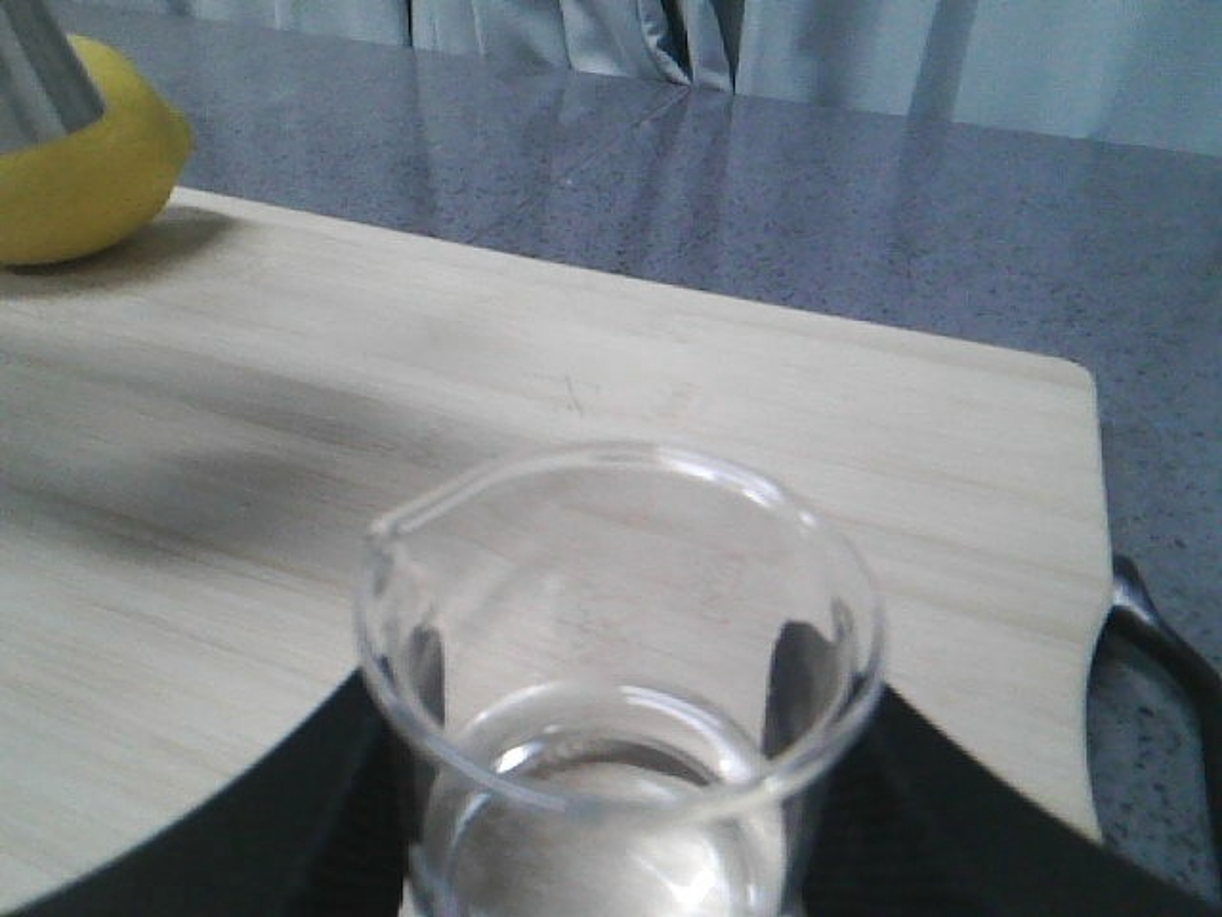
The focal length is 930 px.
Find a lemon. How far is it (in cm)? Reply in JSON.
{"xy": [79, 191], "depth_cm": 26.9}
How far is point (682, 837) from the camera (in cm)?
8.2
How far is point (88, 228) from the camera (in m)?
0.278
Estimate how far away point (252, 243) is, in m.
0.310
